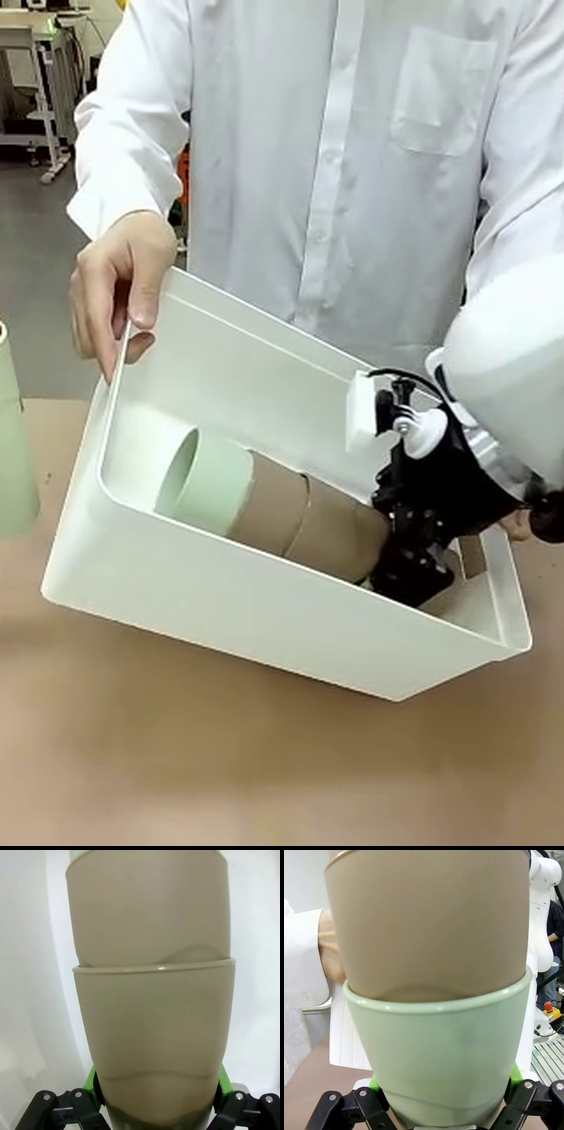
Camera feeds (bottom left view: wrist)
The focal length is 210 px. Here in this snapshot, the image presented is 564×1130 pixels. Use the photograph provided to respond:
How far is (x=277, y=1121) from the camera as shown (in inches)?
2.49

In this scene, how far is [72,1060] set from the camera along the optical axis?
243 millimetres

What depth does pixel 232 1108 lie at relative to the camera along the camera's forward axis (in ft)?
0.256

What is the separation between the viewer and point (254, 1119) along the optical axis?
0.077m
